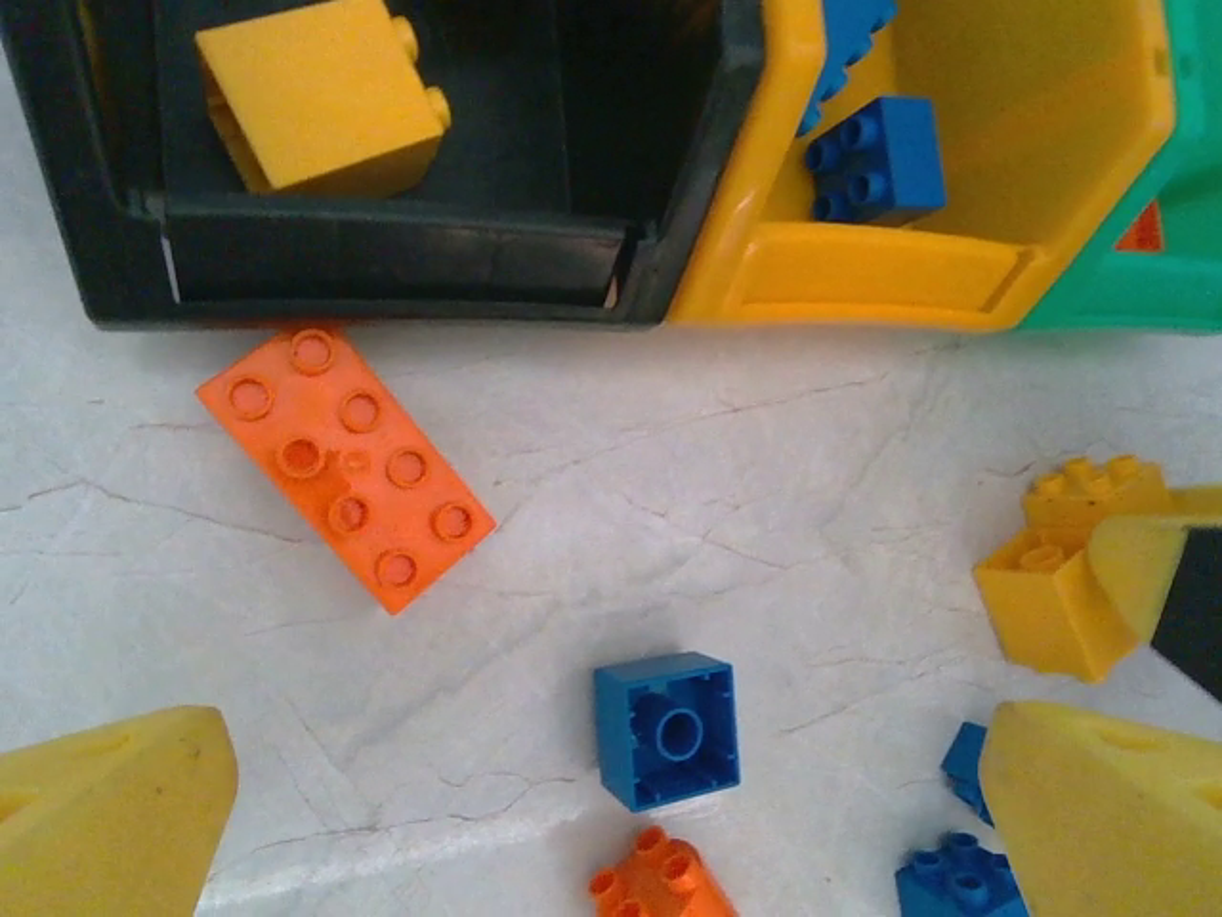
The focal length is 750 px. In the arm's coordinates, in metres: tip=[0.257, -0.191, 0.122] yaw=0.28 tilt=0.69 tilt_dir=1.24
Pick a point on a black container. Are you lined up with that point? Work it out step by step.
Black container: pixel (115, 287)
Spot straight below the gripper: (426, 638)
Gap right in the image ≈ -0.064 m
Gap up in the image ≈ 0.070 m
Image right, in the arm's axes = (cos(yaw), sin(yaw)) = (cos(0.28), sin(0.28)) = (0.961, 0.276)
Image up, in the arm's axes = (-sin(yaw), cos(yaw)) = (-0.276, 0.961)
Move = gap right · image right + gap up · image up = -0.064 · (0.961, 0.276) + 0.070 · (-0.276, 0.961) = (-0.081, 0.050) m
Target = tip + move = (0.257, -0.191) + (-0.081, 0.050) = (0.176, -0.141) m
Length of the move = √((-0.081)² + 0.050²) = 0.095 m
Lined up (within 0.02 m)? 0.095 ≥ 0.02, so no
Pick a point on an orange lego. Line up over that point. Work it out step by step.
Orange lego: pixel (346, 465)
Spot straight below the gripper: (426, 638)
Gap right in the image ≈ -0.022 m
Gap up in the image ≈ 0.042 m
Image right, in the arm's axes = (cos(yaw), sin(yaw)) = (cos(0.28), sin(0.28)) = (0.961, 0.276)
Image up, in the arm's axes = (-sin(yaw), cos(yaw)) = (-0.276, 0.961)
Move = gap right · image right + gap up · image up = -0.022 · (0.961, 0.276) + 0.042 · (-0.276, 0.961) = (-0.033, 0.034) m
Target = tip + move = (0.257, -0.191) + (-0.033, 0.034) = (0.224, -0.157) m
Length of the move = √((-0.033)² + 0.034²) = 0.047 m
Already lined up (within 0.02 m)? 0.047 ≥ 0.02, so no
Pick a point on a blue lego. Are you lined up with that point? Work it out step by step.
Blue lego: pixel (667, 730)
Spot straight below the gripper: (426, 638)
Gap right in the image ≈ 0.058 m
Gap up in the image ≈ -0.025 m
Image right, in the arm's axes = (cos(yaw), sin(yaw)) = (cos(0.28), sin(0.28)) = (0.961, 0.276)
Image up, in the arm's axes = (-sin(yaw), cos(yaw)) = (-0.276, 0.961)
Move = gap right · image right + gap up · image up = 0.058 · (0.961, 0.276) + (-0.025) · (-0.276, 0.961) = (0.063, -0.008) m
Target = tip + move = (0.257, -0.191) + (0.063, -0.008) = (0.320, -0.199) m
Length of the move = √(0.063² + (-0.008)²) = 0.064 m
Lined up (within 0.02 m)? 0.064 ≥ 0.02, so no
